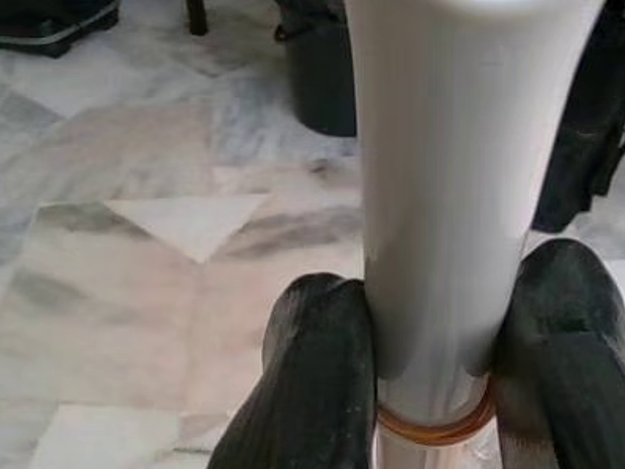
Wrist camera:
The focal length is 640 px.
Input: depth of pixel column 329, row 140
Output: 127.0 cm
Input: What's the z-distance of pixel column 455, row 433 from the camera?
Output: 10.2 cm
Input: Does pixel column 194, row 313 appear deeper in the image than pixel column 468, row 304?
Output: yes
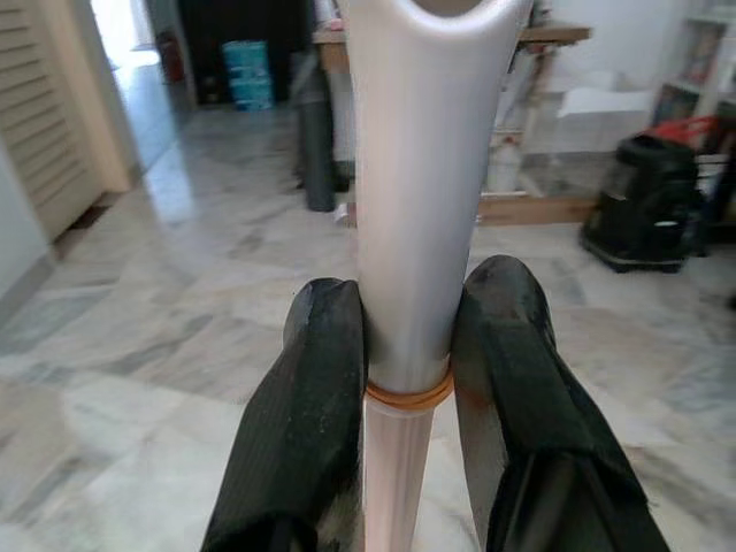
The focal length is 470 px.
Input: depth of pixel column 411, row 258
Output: 7.8 cm
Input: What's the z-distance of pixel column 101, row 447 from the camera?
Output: 96.7 cm
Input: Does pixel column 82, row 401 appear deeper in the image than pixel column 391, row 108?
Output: yes
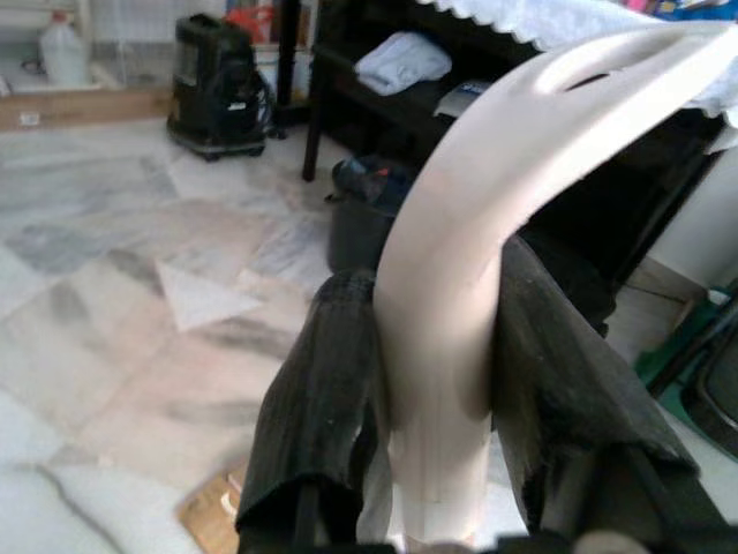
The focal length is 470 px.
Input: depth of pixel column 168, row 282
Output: 102.0 cm
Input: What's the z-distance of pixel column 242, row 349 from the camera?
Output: 93.1 cm
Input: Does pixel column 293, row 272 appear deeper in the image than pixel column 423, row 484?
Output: yes
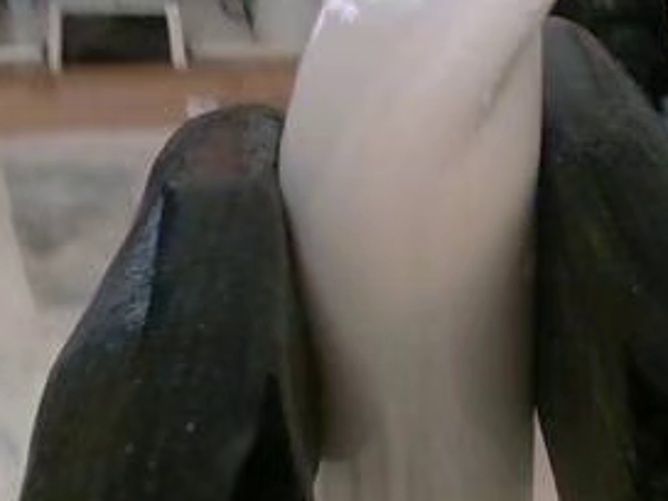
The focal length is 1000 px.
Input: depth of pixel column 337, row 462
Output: 8.5 cm
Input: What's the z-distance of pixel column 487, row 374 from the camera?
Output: 7.8 cm
